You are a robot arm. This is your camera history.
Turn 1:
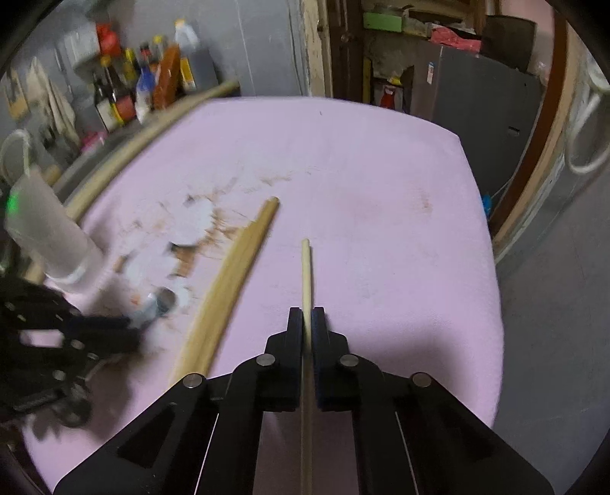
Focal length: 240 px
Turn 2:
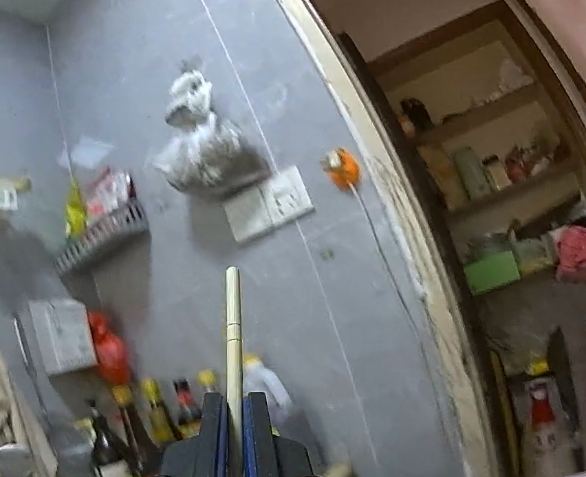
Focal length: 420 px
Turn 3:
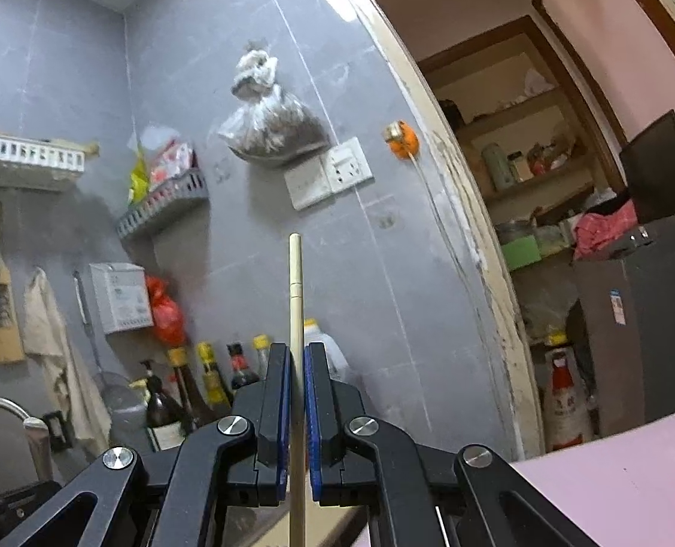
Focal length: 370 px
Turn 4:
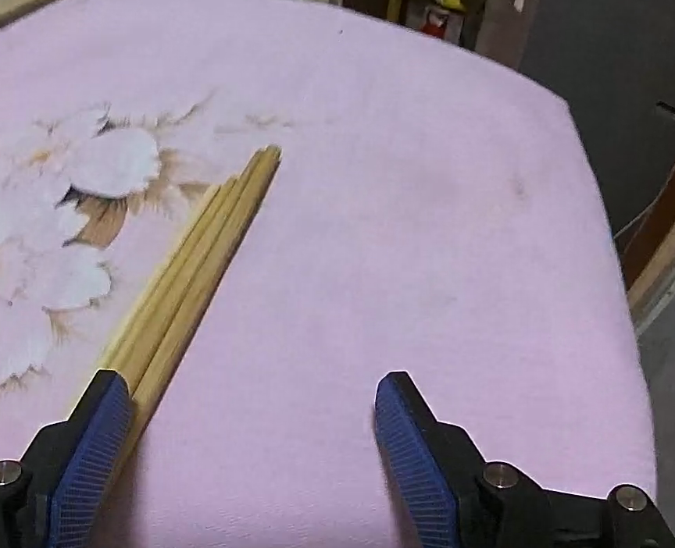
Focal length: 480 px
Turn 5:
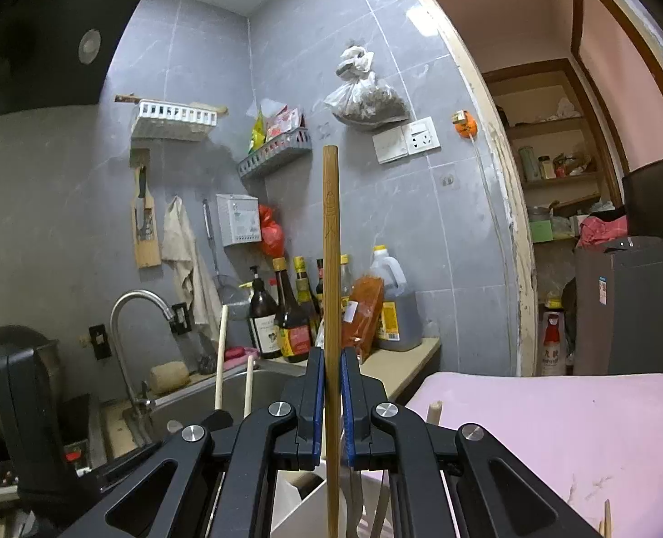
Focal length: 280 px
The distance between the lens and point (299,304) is 725 mm.
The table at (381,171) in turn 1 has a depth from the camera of 199 mm.
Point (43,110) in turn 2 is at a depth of 1098 mm.
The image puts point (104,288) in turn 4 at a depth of 156 mm.
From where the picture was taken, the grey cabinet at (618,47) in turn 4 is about 816 mm away.
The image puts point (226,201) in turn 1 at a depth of 197 mm.
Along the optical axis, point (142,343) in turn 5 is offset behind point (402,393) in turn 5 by 104 mm.
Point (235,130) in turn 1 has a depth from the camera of 275 mm.
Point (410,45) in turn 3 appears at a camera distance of 1779 mm.
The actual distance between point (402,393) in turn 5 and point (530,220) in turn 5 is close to 1534 mm.
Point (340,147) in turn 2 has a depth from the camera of 755 mm.
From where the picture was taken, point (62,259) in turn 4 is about 158 mm away.
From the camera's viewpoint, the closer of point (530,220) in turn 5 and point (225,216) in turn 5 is point (225,216) in turn 5.
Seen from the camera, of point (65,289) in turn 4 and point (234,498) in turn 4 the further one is point (65,289) in turn 4.
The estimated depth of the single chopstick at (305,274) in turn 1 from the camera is 145 mm.
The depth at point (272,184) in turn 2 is 798 mm.
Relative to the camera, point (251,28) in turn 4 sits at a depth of 323 mm.
